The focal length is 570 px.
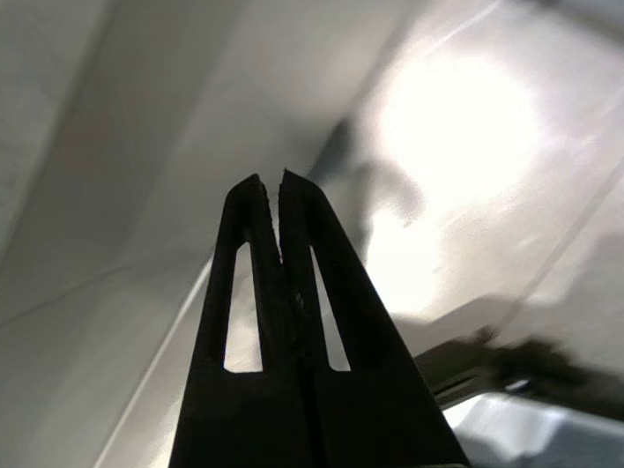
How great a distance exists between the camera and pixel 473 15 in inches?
35.71

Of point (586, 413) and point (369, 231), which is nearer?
point (586, 413)

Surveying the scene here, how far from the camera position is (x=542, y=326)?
0.962 metres

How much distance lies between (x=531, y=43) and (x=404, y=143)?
0.231 metres

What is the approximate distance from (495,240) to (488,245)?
0.013 m

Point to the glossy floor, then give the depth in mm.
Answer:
(464, 130), 932 mm

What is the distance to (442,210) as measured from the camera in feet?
3.130

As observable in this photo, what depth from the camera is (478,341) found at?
978 millimetres

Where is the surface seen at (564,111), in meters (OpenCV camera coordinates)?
(0.372, -0.183, 0.911)

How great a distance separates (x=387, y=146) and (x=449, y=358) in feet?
1.178

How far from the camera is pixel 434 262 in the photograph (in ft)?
3.174

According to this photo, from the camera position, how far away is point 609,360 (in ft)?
3.152

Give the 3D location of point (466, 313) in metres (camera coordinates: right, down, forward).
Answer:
(0.245, 0.128, 0.972)

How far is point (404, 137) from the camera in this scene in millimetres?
947

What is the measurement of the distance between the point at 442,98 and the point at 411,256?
257 millimetres

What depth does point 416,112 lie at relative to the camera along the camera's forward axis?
939 millimetres
